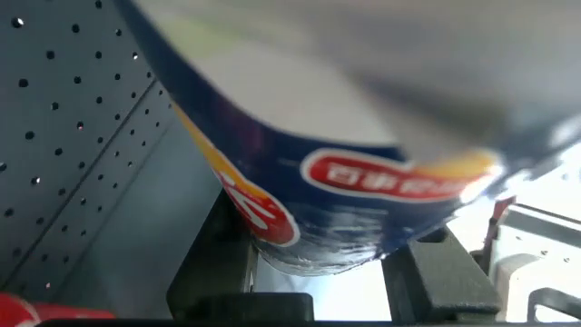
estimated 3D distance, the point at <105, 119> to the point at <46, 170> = 2 inches
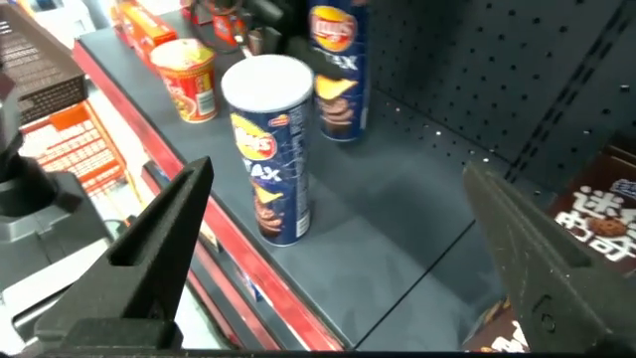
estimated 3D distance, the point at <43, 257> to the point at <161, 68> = 13 inches
